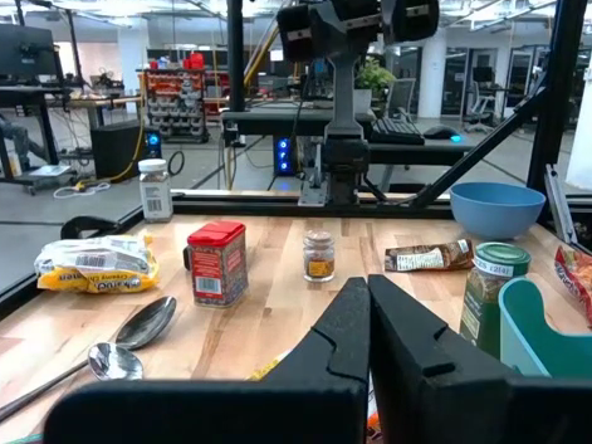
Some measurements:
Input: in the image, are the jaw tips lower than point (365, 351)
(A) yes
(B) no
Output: B
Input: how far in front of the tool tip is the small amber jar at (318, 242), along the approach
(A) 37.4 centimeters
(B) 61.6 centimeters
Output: A
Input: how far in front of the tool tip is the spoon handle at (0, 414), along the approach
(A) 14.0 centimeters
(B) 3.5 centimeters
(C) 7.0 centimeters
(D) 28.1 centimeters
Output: A
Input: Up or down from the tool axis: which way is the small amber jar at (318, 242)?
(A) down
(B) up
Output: A
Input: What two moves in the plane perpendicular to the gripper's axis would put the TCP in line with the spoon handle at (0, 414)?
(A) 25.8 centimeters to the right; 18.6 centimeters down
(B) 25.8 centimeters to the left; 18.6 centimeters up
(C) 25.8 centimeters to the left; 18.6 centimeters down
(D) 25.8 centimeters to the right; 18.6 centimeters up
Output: C
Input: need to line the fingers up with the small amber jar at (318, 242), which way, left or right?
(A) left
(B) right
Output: A
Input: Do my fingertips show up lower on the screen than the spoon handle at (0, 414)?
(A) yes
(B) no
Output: B
